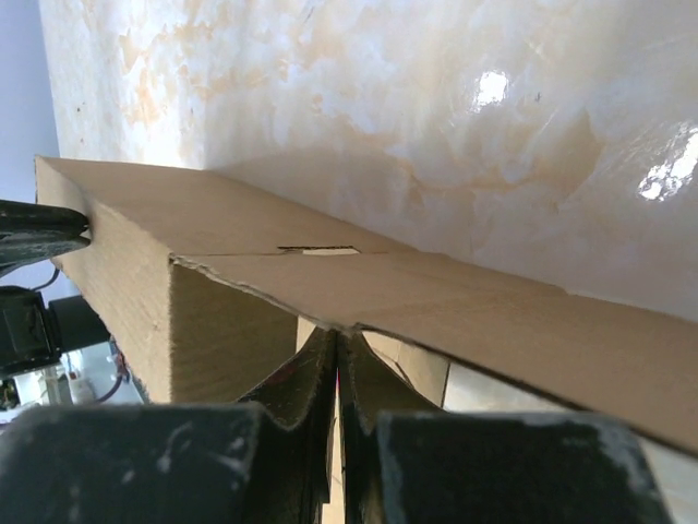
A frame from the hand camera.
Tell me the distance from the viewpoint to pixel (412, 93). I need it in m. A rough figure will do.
0.15 m

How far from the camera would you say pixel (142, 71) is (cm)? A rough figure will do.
32 cm

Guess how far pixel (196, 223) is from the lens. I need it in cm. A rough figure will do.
13 cm

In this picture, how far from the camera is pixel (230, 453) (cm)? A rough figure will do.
3 cm

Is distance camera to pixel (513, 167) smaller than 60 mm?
No

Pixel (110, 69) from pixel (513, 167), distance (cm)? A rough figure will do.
39 cm

